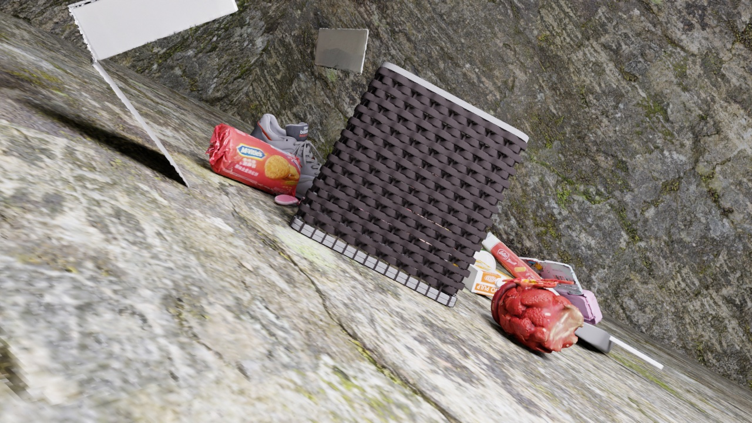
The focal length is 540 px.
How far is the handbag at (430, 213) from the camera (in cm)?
119.9
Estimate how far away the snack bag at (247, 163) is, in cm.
86.1
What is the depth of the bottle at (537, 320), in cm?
70.8
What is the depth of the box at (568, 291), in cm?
119.3
